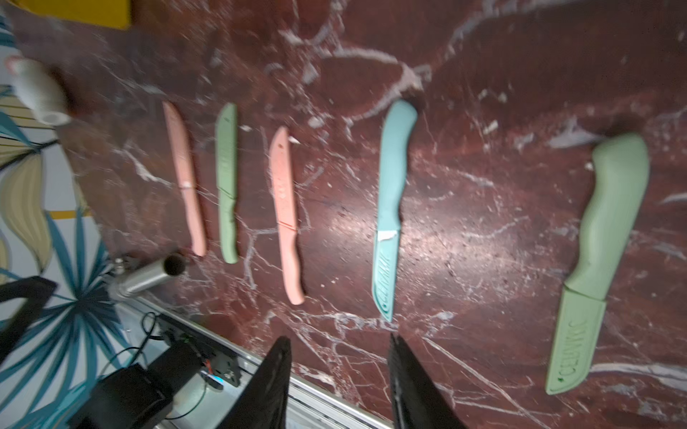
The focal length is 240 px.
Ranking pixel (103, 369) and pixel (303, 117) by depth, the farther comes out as pixel (103, 369).
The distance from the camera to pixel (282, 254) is 24.3 cm.
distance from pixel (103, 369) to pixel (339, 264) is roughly 72.3 cm
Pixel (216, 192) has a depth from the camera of 26.9 cm.
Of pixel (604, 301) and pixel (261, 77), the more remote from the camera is pixel (261, 77).
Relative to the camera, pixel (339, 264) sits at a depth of 22.9 cm.
